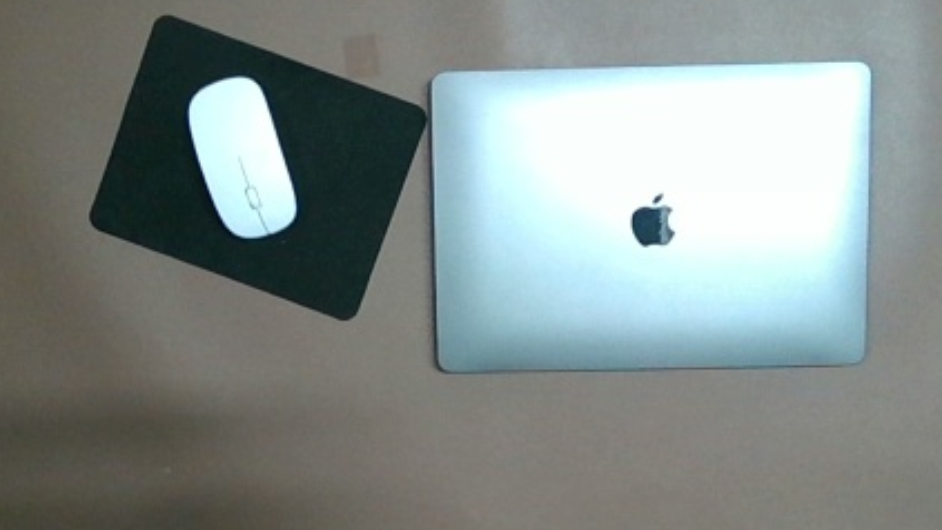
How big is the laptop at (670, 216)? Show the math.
Real span ≈ 30.1 cm
Edge pixels: (435, 221), (867, 213)
Span in pixels = √((867 - 435)² + (221 - 213)²) = 432 px
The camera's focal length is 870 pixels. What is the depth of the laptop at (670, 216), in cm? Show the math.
Distance from the camera = focal length × real span / span in pixels = 870 × 30.1 / 432 = 60.6 cm
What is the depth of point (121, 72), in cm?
61.5
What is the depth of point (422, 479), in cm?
63.3
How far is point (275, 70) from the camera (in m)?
0.61
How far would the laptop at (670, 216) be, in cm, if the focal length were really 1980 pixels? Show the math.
Distance from the camera = focal length × real span / span in pixels = 1980 × 30.1 / 432 = 138.0 cm
